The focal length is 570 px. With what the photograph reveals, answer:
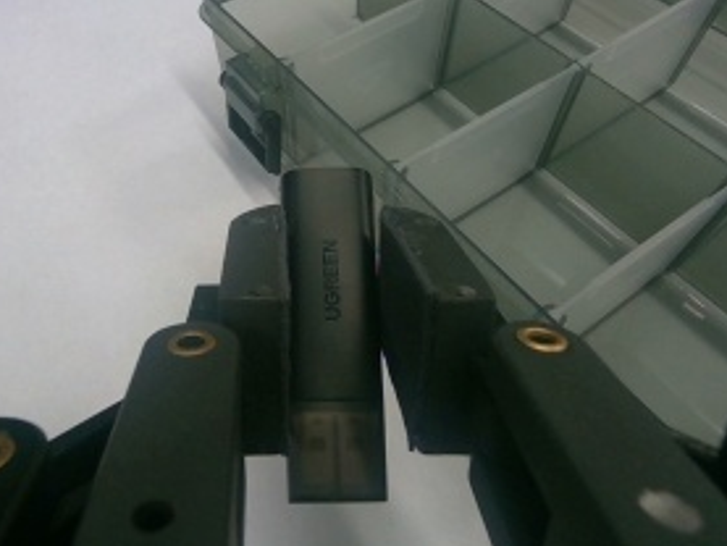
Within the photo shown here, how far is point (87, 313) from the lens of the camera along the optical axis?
0.16 metres

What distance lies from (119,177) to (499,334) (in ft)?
0.50

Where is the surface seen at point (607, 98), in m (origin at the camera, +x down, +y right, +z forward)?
(-0.045, 0.063, 0.156)

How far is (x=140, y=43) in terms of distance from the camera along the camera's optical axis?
0.22m

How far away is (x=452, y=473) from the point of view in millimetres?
141

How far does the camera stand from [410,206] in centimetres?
13.5

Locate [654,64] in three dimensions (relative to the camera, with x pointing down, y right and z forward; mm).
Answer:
(-65, 90, 190)

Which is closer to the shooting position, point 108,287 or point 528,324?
point 528,324

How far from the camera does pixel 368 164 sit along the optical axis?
0.462ft

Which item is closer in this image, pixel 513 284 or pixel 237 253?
pixel 237 253

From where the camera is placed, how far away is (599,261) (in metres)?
0.17

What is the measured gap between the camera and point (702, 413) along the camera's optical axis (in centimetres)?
15.2

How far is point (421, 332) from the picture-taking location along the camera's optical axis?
0.256 ft

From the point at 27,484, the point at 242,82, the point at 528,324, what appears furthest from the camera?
the point at 242,82

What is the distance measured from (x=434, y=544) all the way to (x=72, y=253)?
13.2 cm

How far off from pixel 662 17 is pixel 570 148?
42 millimetres

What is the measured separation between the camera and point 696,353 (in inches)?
6.31

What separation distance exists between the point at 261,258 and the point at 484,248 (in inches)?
4.09

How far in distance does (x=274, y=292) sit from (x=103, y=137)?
153 millimetres

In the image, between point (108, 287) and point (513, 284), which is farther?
point (108, 287)

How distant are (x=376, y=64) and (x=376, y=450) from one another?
0.13 m

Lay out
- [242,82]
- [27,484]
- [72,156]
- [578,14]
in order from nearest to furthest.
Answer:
[27,484]
[242,82]
[72,156]
[578,14]

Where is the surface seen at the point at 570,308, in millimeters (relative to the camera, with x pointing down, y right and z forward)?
(7, 40, 117)
